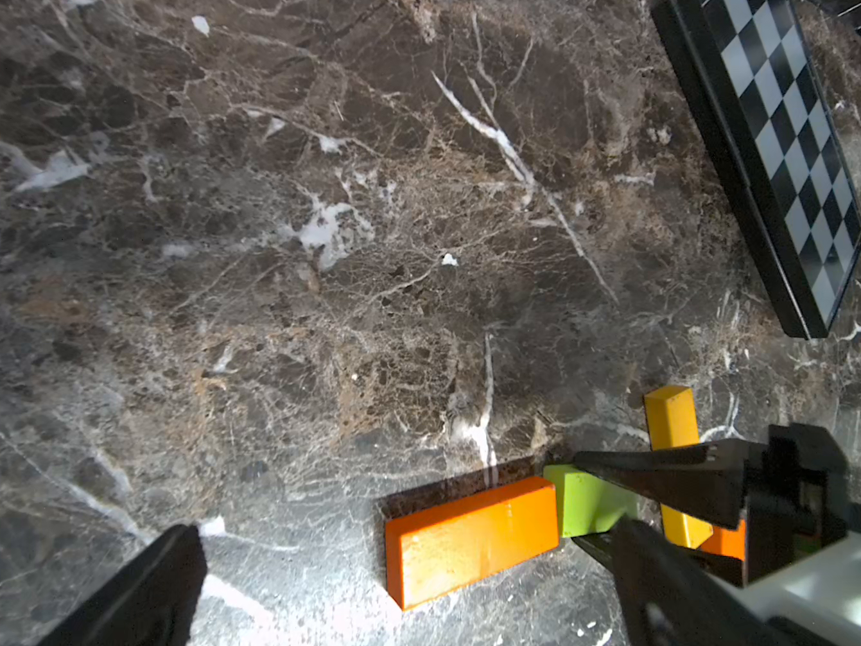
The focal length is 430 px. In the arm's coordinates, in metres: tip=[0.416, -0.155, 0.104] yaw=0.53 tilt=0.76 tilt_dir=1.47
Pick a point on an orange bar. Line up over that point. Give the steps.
Orange bar: at (469, 538)
Spot straight below the gripper: (295, 458)
Error right in the image ≈ 0.074 m
Error up in the image ≈ -0.038 m
Image right, in the arm's axes = (cos(yaw), sin(yaw)) = (cos(0.53), sin(0.53)) = (0.863, 0.506)
Image up, in the arm's axes = (-sin(yaw), cos(yaw)) = (-0.506, 0.863)
Move = error right * image right + error up * image up = 0.074 * (0.863, 0.506) + (-0.038) * (-0.506, 0.863) = (0.083, 0.005) m
New position = tip + move = (0.416, -0.155) + (0.083, 0.005) = (0.499, -0.150) m
Length of the move = sqrt(0.083^2 + 0.005^2) = 0.083 m
Lined up before the move (within 0.02 m)? 0.083 >= 0.02, so no
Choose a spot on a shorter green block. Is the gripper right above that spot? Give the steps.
Shorter green block: at (593, 501)
Spot straight below the gripper: (295, 458)
Error right in the image ≈ 0.154 m
Error up in the image ≈ -0.034 m
Image right, in the arm's axes = (cos(yaw), sin(yaw)) = (cos(0.53), sin(0.53)) = (0.863, 0.506)
Image up, in the arm's axes = (-sin(yaw), cos(yaw)) = (-0.506, 0.863)
Move = error right * image right + error up * image up = 0.154 * (0.863, 0.506) + (-0.034) * (-0.506, 0.863) = (0.150, 0.049) m
New position = tip + move = (0.416, -0.155) + (0.150, 0.049) = (0.566, -0.106) m
Length of the move = sqrt(0.150^2 + 0.049^2) = 0.158 m
Lined up (within 0.02 m)? 0.158 >= 0.02, so no
